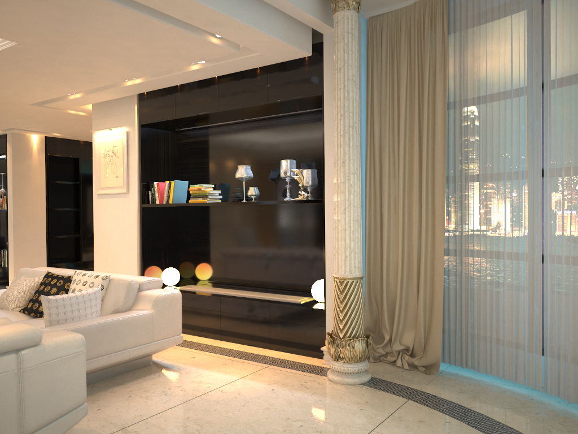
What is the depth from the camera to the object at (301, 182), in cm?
465.4
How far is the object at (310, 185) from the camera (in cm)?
488.2
